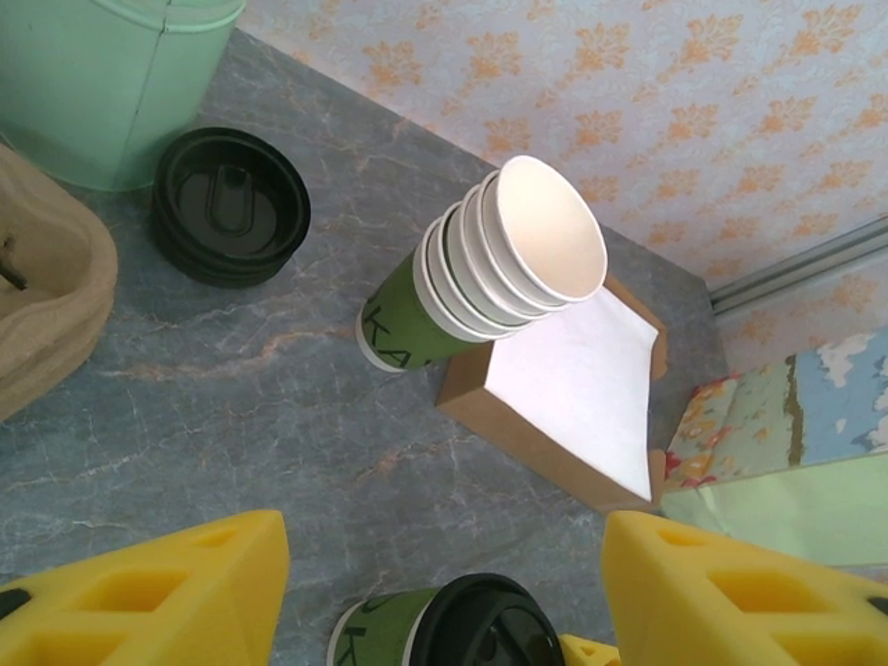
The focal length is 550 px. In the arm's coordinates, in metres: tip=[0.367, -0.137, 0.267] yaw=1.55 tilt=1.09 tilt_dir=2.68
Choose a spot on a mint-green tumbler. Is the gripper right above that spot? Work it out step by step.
Mint-green tumbler: at (103, 77)
Where the gripper would land: (134, 591)
Gap right in the picture: about -0.084 m
Gap up in the picture: about 0.219 m
Picture right, in the arm's axes = (cos(yaw), sin(yaw)) = (cos(1.55), sin(1.55)) = (0.021, 1.000)
Picture up, in the arm's axes = (-sin(yaw), cos(yaw)) = (-1.000, 0.021)
Move = gap right * picture right + gap up * picture up = -0.084 * (0.021, 1.000) + 0.219 * (-1.000, 0.021) = (-0.221, -0.079) m
Target = tip + move = (0.367, -0.137) + (-0.221, -0.079) = (0.146, -0.216) m
Distance to move = sqrt((-0.221)^2 + (-0.079)^2) = 0.235 m
Lined up (within 0.02 m)? 0.235 >= 0.02, so no
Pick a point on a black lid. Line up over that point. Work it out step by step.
Black lid: at (229, 200)
Where the gripper would land: (134, 591)
Gap right in the picture: about -0.006 m, ignoring height (the point only appears right of the landing spot because of the viewpoint)
Gap up in the picture: about 0.217 m
Picture right, in the arm's axes = (cos(yaw), sin(yaw)) = (cos(1.55), sin(1.55)) = (0.021, 1.000)
Picture up, in the arm's axes = (-sin(yaw), cos(yaw)) = (-1.000, 0.021)
Move = gap right * picture right + gap up * picture up = -0.006 * (0.021, 1.000) + 0.217 * (-1.000, 0.021) = (-0.217, -0.001) m
Target = tip + move = (0.367, -0.137) + (-0.217, -0.001) = (0.150, -0.138) m
Distance to move = sqrt((-0.217)^2 + (-0.001)^2) = 0.217 m
Lined up before the move (within 0.02 m)? 0.217 >= 0.02, so no
